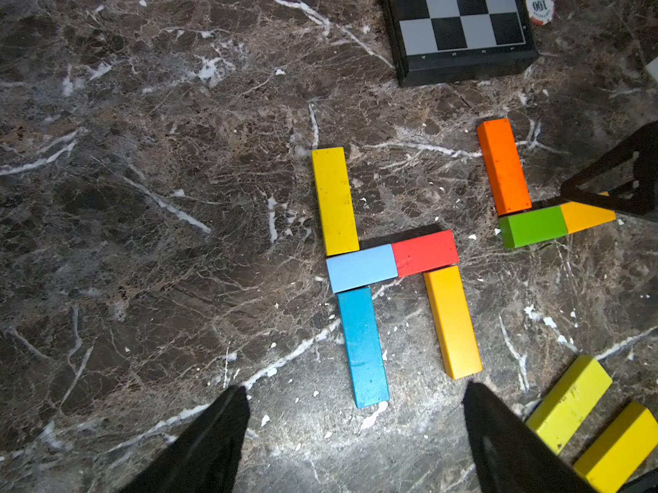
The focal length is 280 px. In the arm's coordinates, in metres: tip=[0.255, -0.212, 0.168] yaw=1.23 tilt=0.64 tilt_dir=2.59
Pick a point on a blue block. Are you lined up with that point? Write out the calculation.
Blue block: pixel (362, 341)
Going straight down, the gripper lands at: (325, 328)
Error right in the image ≈ 0.031 m
Error up in the image ≈ -0.009 m
Image right, in the arm's axes = (cos(yaw), sin(yaw)) = (cos(1.23), sin(1.23)) = (0.334, 0.942)
Image up, in the arm's axes = (-sin(yaw), cos(yaw)) = (-0.942, 0.334)
Move = error right * image right + error up * image up = 0.031 * (0.334, 0.942) + (-0.009) * (-0.942, 0.334) = (0.019, 0.026) m
Target = tip + move = (0.255, -0.212) + (0.019, 0.026) = (0.274, -0.186) m
Length of the move = sqrt(0.019^2 + 0.026^2) = 0.032 m
Lined up (within 0.02 m)? 0.032 >= 0.02, so no
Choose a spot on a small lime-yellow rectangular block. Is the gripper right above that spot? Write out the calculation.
Small lime-yellow rectangular block: pixel (557, 418)
Going straight down, the gripper lands at: (325, 328)
Error right in the image ≈ 0.212 m
Error up in the image ≈ -0.078 m
Image right, in the arm's axes = (cos(yaw), sin(yaw)) = (cos(1.23), sin(1.23)) = (0.334, 0.942)
Image up, in the arm's axes = (-sin(yaw), cos(yaw)) = (-0.942, 0.334)
Move = error right * image right + error up * image up = 0.212 * (0.334, 0.942) + (-0.078) * (-0.942, 0.334) = (0.144, 0.174) m
Target = tip + move = (0.255, -0.212) + (0.144, 0.174) = (0.399, -0.038) m
Length of the move = sqrt(0.144^2 + 0.174^2) = 0.226 m
Lined up (within 0.02 m)? 0.226 >= 0.02, so no
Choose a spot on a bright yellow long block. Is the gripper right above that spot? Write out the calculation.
Bright yellow long block: pixel (338, 220)
Going straight down, the gripper lands at: (325, 328)
Error right in the image ≈ 0.010 m
Error up in the image ≈ 0.089 m
Image right, in the arm's axes = (cos(yaw), sin(yaw)) = (cos(1.23), sin(1.23)) = (0.334, 0.942)
Image up, in the arm's axes = (-sin(yaw), cos(yaw)) = (-0.942, 0.334)
Move = error right * image right + error up * image up = 0.010 * (0.334, 0.942) + 0.089 * (-0.942, 0.334) = (-0.080, 0.039) m
Target = tip + move = (0.255, -0.212) + (-0.080, 0.039) = (0.175, -0.173) m
Length of the move = sqrt((-0.080)^2 + 0.039^2) = 0.089 m
Lined up (within 0.02 m)? 0.089 >= 0.02, so no
